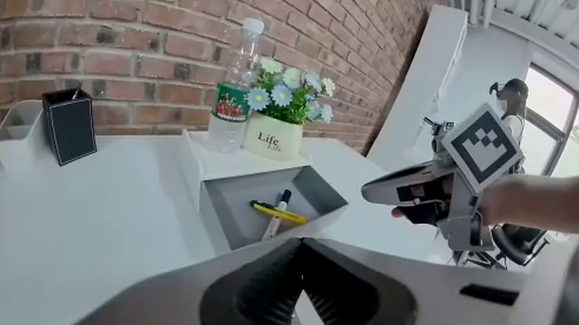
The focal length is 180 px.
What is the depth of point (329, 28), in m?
0.59
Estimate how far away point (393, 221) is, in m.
0.41
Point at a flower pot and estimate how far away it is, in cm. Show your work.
Location: (269, 140)
Endpoints: (267, 157), (278, 120)
Size in the image = √((278 − 267)² + (157 − 120)²) = 39 px
Physical size ≈ 7.5 cm
Depth = focal length × physical size / size in the image = 180 × 7.5 / 39 = 34.6 cm
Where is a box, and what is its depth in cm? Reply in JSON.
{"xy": [324, 191], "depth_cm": 36.3}
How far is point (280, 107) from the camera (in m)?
0.31
